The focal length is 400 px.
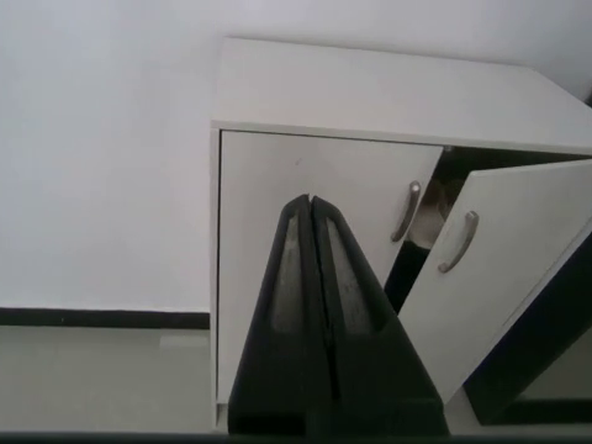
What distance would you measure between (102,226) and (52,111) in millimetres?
207

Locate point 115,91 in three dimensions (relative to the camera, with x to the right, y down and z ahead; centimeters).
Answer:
(-24.4, -17.5, 53.0)

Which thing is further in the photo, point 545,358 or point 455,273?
point 545,358

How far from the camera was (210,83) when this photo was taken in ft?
1.751

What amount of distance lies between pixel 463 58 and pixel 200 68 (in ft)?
1.159

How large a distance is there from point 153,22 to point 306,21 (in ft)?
0.616

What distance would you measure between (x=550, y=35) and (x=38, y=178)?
29.81 inches

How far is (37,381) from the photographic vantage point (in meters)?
0.745

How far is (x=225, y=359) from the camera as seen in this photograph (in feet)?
1.813

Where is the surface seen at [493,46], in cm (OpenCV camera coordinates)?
(26.3, -23.5, 54.9)

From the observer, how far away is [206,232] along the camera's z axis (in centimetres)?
69.9

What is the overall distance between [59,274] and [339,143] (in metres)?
0.640

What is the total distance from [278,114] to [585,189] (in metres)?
0.324

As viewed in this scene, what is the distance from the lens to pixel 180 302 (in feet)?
2.679

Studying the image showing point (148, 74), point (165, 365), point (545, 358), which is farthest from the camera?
point (165, 365)

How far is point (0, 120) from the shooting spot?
1.761ft

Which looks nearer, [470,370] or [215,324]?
[215,324]

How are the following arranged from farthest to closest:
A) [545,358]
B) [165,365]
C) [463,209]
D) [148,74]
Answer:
[165,365], [545,358], [148,74], [463,209]

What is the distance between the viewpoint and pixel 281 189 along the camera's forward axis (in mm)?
368

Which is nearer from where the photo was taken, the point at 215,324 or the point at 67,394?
the point at 215,324

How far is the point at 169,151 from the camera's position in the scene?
59.1 centimetres

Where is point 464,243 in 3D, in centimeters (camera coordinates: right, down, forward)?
(18.2, 2.4, 44.5)

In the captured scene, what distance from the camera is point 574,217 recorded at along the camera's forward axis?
0.445 m
